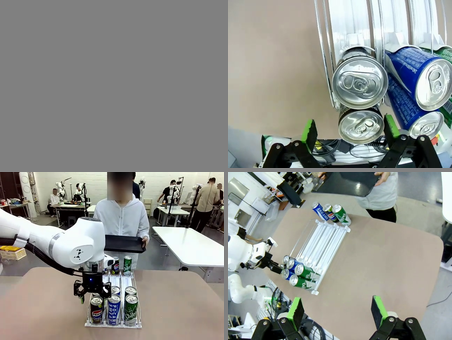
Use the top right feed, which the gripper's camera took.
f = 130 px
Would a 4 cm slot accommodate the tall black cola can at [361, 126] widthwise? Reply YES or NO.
NO
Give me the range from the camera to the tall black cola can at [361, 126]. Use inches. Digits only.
5.3
